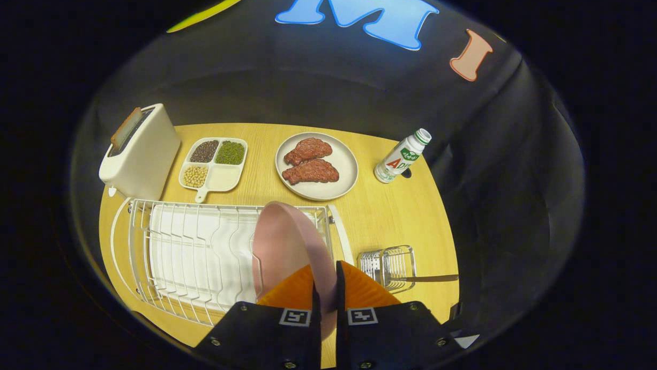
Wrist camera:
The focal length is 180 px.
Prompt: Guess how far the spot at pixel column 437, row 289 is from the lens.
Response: 32.0 cm.

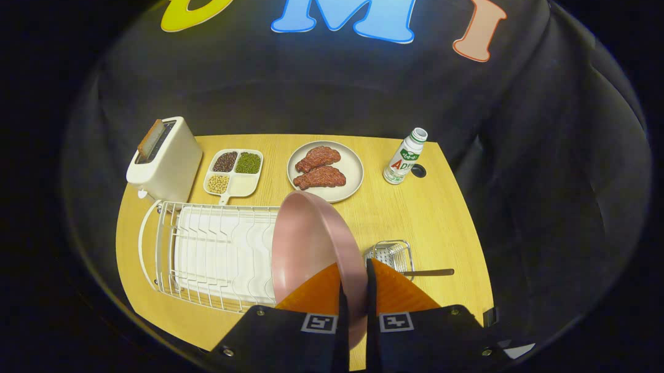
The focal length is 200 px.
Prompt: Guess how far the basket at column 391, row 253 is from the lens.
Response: 39.6 cm.

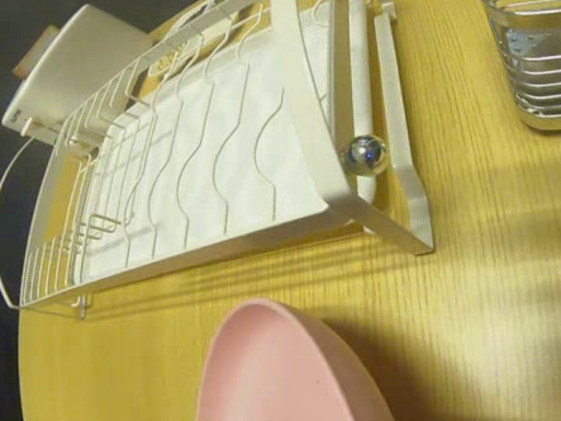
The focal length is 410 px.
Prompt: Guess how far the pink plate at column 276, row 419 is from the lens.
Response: 20.1 cm.

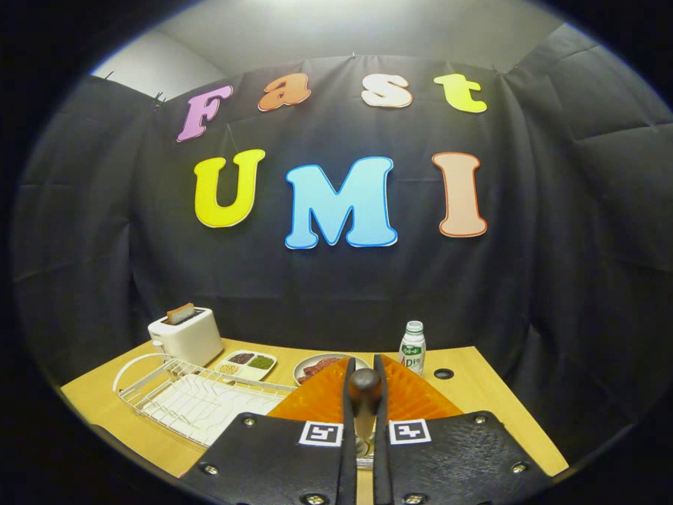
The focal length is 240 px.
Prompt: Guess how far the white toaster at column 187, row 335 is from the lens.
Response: 51.6 cm.

